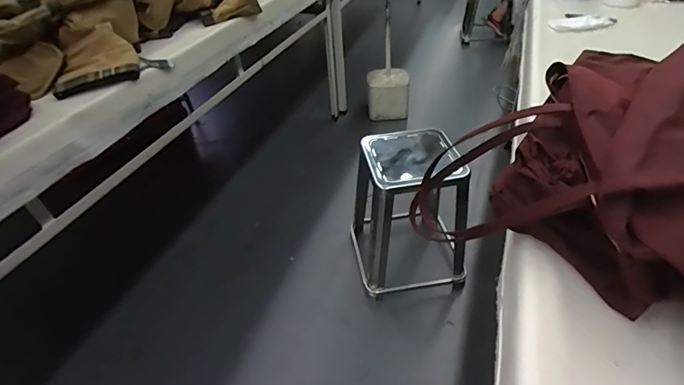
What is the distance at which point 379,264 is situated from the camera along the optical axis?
1272 millimetres

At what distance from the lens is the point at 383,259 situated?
1.254m

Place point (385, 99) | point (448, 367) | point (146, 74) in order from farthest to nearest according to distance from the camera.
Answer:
point (385, 99) > point (448, 367) > point (146, 74)

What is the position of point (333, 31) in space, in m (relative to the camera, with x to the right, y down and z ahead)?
(-0.046, -0.824, 2.003)

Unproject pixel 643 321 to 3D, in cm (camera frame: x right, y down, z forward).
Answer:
(34.6, 14.8, 45.0)

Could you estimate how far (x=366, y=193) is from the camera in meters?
1.515

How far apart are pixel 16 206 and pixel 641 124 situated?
937mm

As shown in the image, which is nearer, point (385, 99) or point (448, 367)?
point (448, 367)

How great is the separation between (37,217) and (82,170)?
0.389ft

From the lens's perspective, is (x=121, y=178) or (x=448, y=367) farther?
(x=448, y=367)

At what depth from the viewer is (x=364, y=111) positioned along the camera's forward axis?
2.330 m

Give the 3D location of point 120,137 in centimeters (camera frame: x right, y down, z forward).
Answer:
(-48.6, -12.1, 86.0)

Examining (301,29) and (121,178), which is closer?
(121,178)

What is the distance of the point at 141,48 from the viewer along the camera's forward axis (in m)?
1.039

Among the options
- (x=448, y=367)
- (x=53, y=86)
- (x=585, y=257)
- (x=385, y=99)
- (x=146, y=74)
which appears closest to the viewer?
(x=585, y=257)

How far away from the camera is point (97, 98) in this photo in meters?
0.825

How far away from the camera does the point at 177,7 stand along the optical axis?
1138 mm

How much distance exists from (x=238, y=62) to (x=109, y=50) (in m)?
0.433

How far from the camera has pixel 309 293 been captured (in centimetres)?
133.7

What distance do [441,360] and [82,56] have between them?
4.036 feet

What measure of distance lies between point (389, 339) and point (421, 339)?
0.330 feet

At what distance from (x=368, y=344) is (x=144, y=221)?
884mm

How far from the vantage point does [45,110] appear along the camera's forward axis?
2.606 ft
